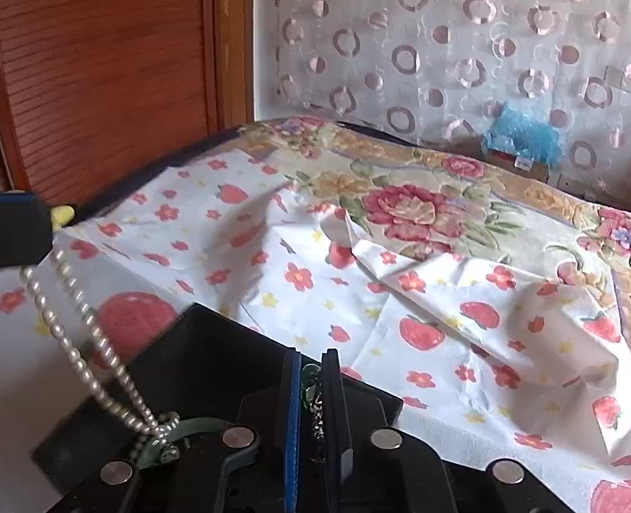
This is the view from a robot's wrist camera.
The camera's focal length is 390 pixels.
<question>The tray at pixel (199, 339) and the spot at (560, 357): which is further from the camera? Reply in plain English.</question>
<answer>Of the tray at pixel (199, 339) and the spot at (560, 357), the more distant from the viewpoint is the spot at (560, 357).</answer>
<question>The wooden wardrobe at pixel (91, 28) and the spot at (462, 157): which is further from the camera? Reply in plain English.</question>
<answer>Of the wooden wardrobe at pixel (91, 28) and the spot at (462, 157), the more distant from the viewpoint is the spot at (462, 157).</answer>
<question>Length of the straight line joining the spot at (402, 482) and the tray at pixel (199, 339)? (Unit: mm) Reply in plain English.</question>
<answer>Between the spot at (402, 482) and the tray at pixel (199, 339), the distance is 170 mm.</answer>
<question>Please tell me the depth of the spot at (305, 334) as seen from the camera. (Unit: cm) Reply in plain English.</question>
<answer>The distance between the lens and the spot at (305, 334) is 56.4 cm.</answer>
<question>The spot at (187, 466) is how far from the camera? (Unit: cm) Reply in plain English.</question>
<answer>The spot at (187, 466) appears at a camera distance of 6.7 cm.</answer>
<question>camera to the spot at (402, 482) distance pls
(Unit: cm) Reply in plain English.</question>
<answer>The depth of the spot at (402, 482) is 6.5 cm.</answer>
